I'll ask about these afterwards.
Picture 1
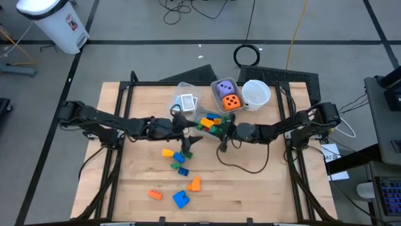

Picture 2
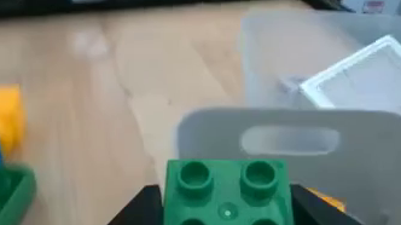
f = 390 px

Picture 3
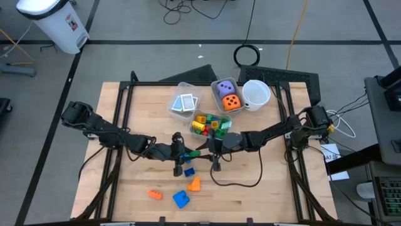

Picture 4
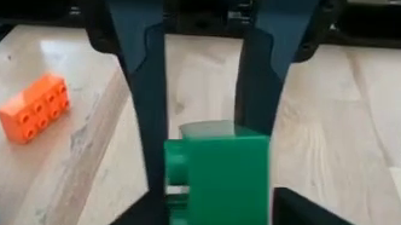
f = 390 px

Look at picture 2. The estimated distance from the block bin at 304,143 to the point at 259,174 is 14.1 cm.
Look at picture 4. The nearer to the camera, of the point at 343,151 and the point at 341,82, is the point at 343,151.
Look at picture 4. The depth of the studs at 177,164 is 9.0 cm.
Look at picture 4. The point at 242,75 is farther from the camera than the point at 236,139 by 3.0 cm.
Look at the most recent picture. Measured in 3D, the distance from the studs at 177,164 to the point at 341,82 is 36.3 cm.
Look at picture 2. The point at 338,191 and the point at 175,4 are 38.1 cm apart.
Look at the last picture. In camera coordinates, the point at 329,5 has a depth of 12.7 cm.
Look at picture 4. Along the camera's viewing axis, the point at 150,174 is 10.9 cm out.
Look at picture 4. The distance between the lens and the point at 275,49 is 11.8 cm.
